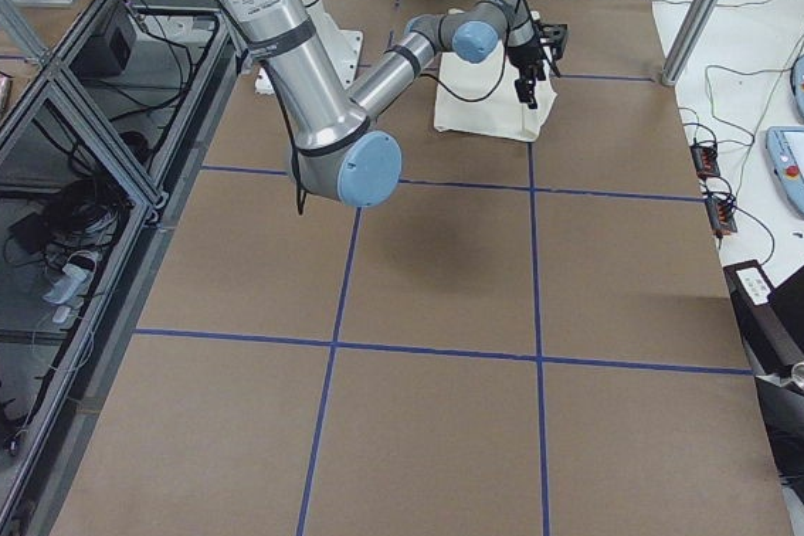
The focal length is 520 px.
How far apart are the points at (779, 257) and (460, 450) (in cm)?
90.1
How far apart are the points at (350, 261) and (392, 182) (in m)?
0.380
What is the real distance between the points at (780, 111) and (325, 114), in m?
1.425
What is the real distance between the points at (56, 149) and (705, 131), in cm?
245.1
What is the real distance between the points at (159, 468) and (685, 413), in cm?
93.3
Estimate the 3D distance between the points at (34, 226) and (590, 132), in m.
2.068
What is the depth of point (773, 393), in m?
1.032
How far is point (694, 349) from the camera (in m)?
1.019
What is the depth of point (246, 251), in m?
1.141
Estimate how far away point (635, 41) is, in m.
1.556
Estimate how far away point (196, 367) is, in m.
0.999
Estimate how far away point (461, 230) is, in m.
1.175
